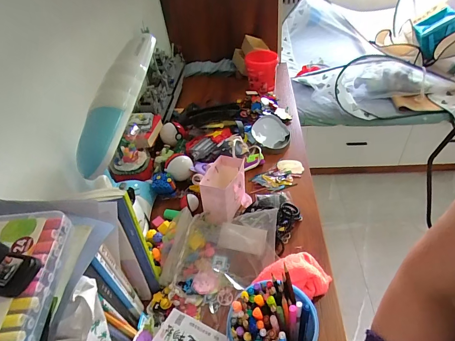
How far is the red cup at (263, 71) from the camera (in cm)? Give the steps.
Edge pixels: (261, 49), (261, 94)
Physical size: about 17.7 cm
Size in the image = 94 - 49 = 45 px
Focal length: about 300 px
Depth = focal length * physical size / size in the image = 300 * 17.7 / 45 = 118.0 cm
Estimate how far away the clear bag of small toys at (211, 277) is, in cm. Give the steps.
Edge pixels: (275, 208), (195, 318)
Physical size: about 28.5 cm
Size in the image = sqrt((275 - 195)^2 + (318 - 208)^2) = 136 px
Depth = focal length * physical size / size in the image = 300 * 28.5 / 136 = 62.9 cm
